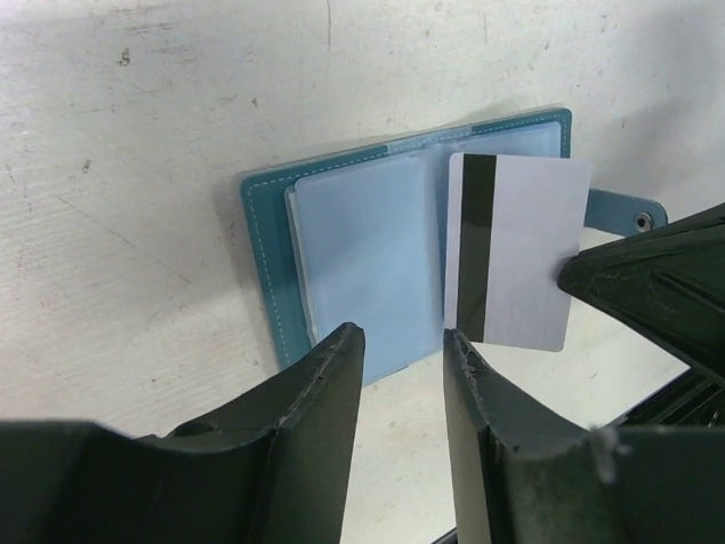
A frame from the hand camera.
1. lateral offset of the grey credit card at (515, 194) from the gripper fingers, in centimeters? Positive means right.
4.3
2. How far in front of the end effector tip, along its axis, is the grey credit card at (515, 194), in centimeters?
7.0
